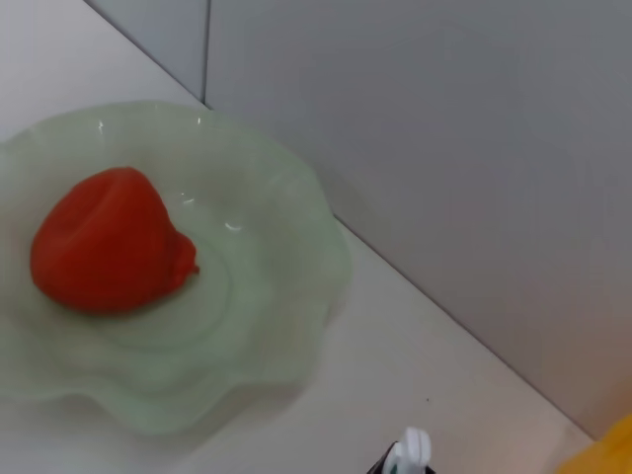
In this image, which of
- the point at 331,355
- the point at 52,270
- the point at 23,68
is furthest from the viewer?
the point at 23,68

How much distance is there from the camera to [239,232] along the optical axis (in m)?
0.403

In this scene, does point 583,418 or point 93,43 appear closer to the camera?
point 583,418

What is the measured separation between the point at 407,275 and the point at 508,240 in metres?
0.092

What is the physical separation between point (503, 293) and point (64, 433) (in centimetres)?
26.0

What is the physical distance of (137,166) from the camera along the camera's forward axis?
0.388 metres

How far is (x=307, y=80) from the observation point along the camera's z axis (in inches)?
15.39

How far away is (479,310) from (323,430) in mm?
127

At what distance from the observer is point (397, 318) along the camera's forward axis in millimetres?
398

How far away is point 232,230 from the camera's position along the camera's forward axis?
1.328 feet

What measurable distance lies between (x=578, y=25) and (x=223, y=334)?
246mm

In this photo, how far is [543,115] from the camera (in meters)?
0.291

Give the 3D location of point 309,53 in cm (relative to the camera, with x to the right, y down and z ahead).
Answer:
(-0.8, -11.6, 37.7)

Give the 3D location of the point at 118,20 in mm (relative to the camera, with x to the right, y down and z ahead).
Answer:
(-174, -186, 513)

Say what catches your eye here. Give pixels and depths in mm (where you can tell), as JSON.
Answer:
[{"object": "pale-green fruit plate", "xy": [287, 297], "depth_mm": 362}, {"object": "white-and-green stick", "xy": [415, 449]}, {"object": "orange", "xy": [104, 242], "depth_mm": 313}]

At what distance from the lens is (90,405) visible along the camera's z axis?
325 mm

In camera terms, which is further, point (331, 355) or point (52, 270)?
point (331, 355)

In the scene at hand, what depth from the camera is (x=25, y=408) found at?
31.8cm
